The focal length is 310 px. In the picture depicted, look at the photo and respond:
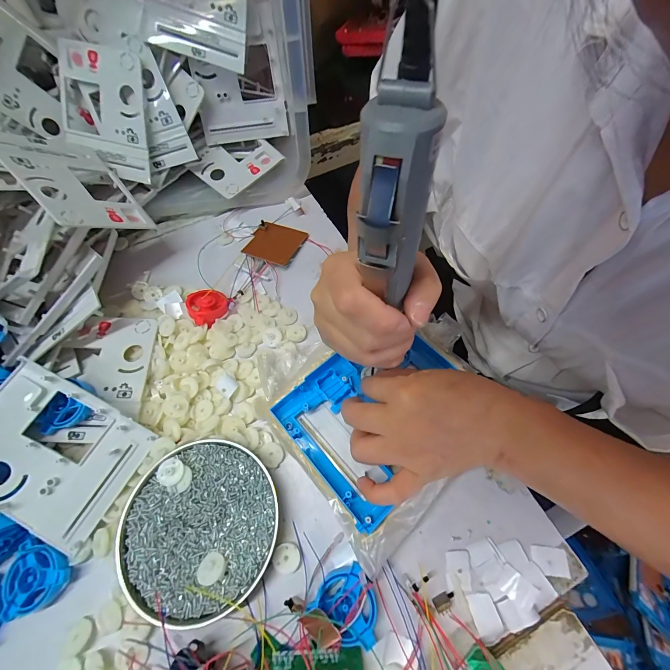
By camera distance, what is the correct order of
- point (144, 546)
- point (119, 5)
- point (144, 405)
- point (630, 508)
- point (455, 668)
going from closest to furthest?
1. point (630, 508)
2. point (455, 668)
3. point (144, 546)
4. point (144, 405)
5. point (119, 5)

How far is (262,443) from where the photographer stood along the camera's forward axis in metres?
0.315

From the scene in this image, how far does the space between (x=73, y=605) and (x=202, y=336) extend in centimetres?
26.2

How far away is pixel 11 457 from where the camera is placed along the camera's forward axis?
11.03 inches

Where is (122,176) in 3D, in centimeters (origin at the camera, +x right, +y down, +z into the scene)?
(-29.3, -21.8, 43.0)

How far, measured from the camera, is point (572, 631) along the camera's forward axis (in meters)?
0.236

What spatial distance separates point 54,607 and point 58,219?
0.358m

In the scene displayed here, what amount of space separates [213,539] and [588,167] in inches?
15.42

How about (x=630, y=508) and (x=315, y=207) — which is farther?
(x=315, y=207)

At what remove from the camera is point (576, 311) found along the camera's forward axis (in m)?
0.227

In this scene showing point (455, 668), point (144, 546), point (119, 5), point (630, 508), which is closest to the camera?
point (630, 508)

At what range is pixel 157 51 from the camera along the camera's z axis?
39.0 centimetres

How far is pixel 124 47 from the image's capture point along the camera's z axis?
1.250ft

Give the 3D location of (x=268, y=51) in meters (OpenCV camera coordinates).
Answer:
(-0.086, -0.369, 0.407)

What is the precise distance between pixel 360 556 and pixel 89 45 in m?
0.653

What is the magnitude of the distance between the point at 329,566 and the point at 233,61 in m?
0.571

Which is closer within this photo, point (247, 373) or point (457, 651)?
point (457, 651)

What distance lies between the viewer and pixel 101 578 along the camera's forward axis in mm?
274

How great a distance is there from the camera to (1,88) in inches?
16.41

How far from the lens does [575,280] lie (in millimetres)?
208

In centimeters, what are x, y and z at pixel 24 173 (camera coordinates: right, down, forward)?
(-31.9, -16.6, 32.0)

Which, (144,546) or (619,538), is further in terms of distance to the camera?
(144,546)

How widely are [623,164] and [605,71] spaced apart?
0.044m
